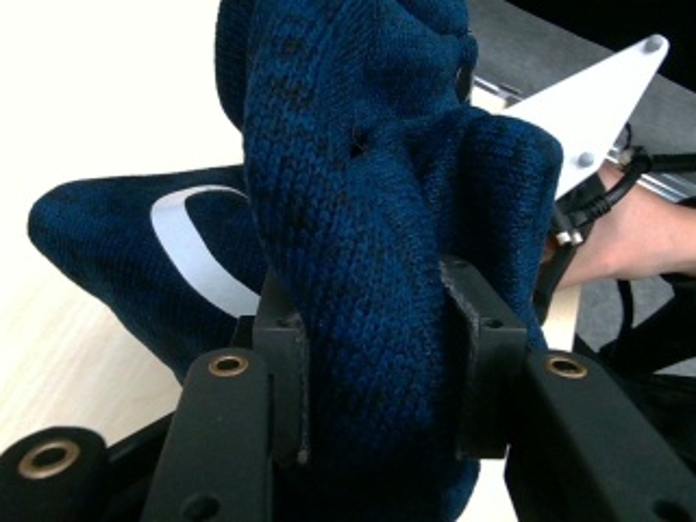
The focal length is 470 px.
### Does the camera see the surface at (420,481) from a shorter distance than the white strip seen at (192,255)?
yes

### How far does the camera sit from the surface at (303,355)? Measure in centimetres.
The camera is 7.7 centimetres from the surface at (303,355).

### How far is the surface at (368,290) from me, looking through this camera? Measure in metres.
Around 0.077 metres.

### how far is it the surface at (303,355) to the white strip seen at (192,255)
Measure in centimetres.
Close to 4.3 centimetres.

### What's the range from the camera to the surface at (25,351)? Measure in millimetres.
I'd estimate 252 millimetres.

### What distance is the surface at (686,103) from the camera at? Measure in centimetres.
The camera is 168.5 centimetres from the surface at (686,103).

